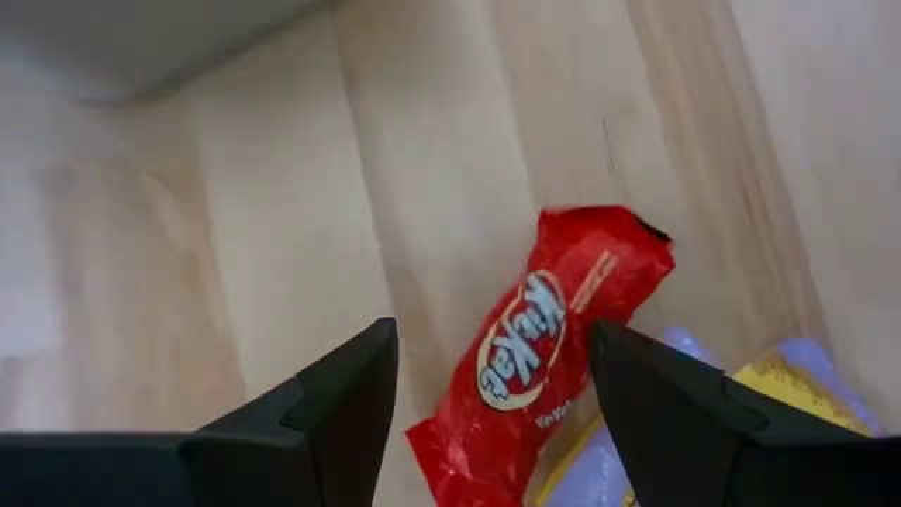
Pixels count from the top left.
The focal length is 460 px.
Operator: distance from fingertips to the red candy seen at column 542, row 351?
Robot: It's 1.1cm.
